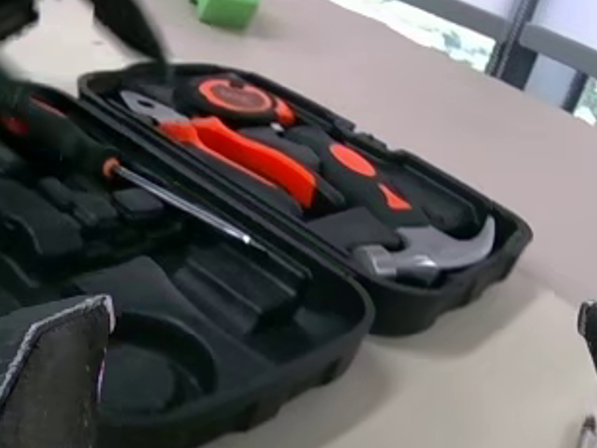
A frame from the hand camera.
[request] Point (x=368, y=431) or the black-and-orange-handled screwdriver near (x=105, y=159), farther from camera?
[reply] the black-and-orange-handled screwdriver near (x=105, y=159)
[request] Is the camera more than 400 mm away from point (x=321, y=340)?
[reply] no
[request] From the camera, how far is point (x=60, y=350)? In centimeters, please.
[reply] 8 cm
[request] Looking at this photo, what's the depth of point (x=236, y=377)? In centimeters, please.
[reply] 25 cm
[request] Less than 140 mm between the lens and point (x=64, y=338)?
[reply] yes
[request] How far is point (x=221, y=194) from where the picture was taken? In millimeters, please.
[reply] 346 mm
